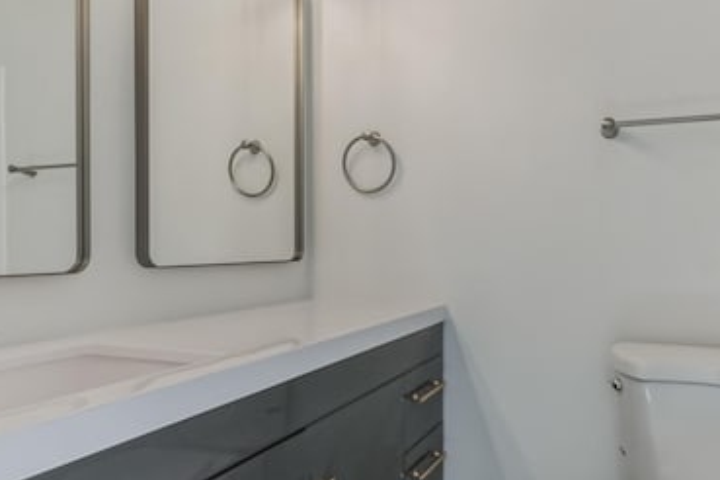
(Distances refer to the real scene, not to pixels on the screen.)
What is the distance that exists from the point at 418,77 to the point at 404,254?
0.56m

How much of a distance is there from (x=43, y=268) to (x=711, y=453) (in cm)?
149

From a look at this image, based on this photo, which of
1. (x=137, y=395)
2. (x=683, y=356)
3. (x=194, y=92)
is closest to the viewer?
(x=137, y=395)

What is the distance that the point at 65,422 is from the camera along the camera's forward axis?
0.67 m

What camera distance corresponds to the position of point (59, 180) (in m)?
1.25

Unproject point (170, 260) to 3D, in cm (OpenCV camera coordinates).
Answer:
(-45, 5, 148)

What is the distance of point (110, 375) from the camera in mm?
1141

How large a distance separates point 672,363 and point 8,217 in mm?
1432

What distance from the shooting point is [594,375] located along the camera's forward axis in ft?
5.14

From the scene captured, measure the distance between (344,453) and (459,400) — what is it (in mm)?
657

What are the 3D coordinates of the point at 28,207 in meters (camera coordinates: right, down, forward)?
(-0.62, -0.06, 1.19)

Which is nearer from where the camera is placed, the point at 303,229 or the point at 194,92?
the point at 194,92

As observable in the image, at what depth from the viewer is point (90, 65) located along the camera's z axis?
131cm

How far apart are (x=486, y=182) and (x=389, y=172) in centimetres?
32

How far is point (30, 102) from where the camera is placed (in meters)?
1.20

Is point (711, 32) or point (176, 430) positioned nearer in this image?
point (176, 430)

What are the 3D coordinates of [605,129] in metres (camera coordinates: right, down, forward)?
(0.68, -0.30, 1.54)

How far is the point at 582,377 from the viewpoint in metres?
1.58

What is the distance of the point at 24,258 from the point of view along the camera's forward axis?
1.18 metres

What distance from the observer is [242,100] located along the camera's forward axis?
68.2 inches

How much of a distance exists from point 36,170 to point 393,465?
1.00 metres

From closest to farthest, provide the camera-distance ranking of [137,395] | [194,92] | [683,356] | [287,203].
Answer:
[137,395], [683,356], [194,92], [287,203]
